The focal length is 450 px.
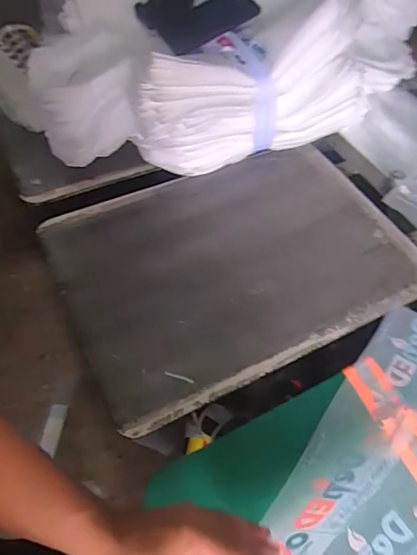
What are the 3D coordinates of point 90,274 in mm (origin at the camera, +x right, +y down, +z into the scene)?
(-185, -5, 714)

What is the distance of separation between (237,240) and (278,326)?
181 millimetres

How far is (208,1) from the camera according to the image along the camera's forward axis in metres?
0.820

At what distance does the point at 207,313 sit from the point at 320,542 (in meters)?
0.340

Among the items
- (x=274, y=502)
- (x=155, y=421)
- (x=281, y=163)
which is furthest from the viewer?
(x=281, y=163)

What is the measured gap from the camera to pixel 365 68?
829 millimetres

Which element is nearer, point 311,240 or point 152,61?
point 152,61

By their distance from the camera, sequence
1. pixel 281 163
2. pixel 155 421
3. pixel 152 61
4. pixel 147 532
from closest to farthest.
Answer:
pixel 147 532 < pixel 155 421 < pixel 152 61 < pixel 281 163

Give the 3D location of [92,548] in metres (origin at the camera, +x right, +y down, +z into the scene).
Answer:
(-0.100, 0.234, 0.389)

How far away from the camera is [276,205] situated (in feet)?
2.649

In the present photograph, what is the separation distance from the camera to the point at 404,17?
3.594 feet

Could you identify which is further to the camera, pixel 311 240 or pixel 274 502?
pixel 311 240

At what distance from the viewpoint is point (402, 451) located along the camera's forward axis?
0.531 metres

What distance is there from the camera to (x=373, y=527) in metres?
0.496

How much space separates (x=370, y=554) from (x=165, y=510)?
9.39 inches

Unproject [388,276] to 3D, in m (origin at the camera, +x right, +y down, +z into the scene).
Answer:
(0.291, -0.001, 0.714)

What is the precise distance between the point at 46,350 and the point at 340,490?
4.581 feet

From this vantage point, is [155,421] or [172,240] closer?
[155,421]

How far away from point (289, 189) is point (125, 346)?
0.427 metres

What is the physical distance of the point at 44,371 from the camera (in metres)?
1.574

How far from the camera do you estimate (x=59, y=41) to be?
780 millimetres

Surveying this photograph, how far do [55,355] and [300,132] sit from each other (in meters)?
1.214

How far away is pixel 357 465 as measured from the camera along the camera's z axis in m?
0.519
